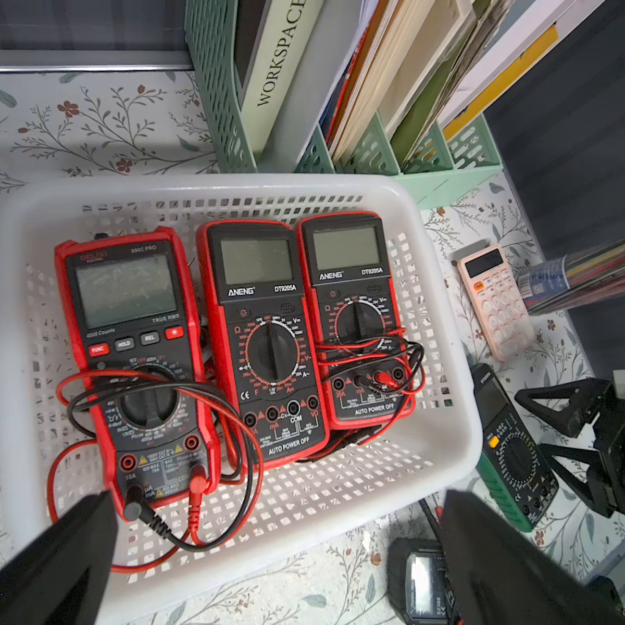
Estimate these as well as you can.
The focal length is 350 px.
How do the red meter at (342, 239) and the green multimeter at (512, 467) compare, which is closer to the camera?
The red meter.
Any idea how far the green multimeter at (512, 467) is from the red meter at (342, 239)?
It's about 31.6cm.
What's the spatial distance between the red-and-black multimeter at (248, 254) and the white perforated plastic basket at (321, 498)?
Roughly 18.9cm.
